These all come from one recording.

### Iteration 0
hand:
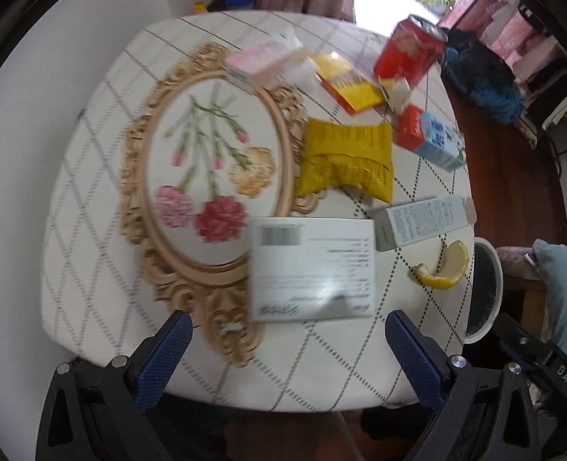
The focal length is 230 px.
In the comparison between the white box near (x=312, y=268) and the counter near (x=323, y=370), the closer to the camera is the white box.
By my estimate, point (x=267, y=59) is 7.8 inches from the camera.
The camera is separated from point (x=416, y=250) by 8.2 inches.

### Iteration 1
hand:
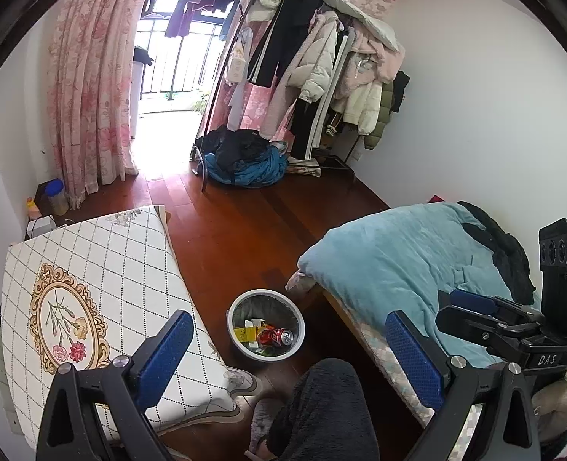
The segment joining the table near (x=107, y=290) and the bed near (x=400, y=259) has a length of 31.1 inches.
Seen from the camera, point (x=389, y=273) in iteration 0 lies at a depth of 7.9 inches.
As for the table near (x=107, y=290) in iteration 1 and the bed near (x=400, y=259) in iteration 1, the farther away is the bed.
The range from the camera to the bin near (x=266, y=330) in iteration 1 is 29.9 inches.
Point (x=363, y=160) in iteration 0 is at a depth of 6.9 inches.
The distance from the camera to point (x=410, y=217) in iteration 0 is 7.0 inches.
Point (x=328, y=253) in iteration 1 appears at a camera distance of 25.3 inches.
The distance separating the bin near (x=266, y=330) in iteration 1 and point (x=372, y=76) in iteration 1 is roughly 63.7 inches.
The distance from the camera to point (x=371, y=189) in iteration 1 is 82.9 inches.
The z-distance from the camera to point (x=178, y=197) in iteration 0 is 7.9 inches.
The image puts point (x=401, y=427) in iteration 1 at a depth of 26.6 inches.
